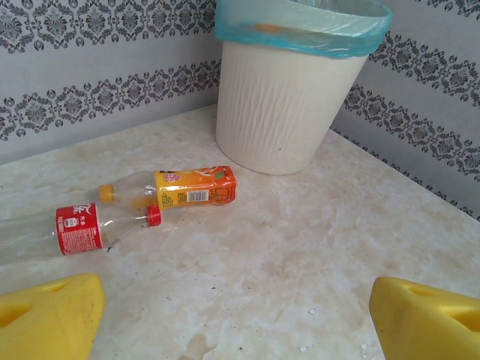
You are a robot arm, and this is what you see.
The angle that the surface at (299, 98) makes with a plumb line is 5 deg.
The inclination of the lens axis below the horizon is 41 deg.
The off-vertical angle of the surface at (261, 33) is 5 deg.
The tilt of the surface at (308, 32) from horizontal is 90 deg.
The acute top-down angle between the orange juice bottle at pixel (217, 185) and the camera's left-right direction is 6 deg.
